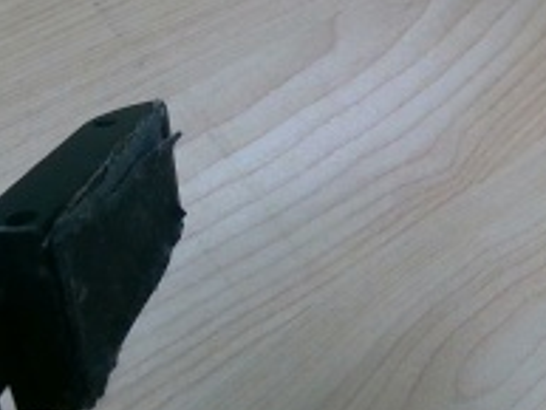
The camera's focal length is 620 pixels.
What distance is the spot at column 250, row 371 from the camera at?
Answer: Close to 173 mm.
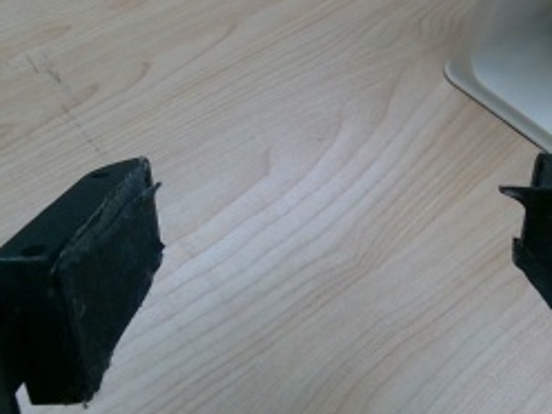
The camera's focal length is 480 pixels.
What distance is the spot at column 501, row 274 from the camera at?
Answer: Close to 218 mm.
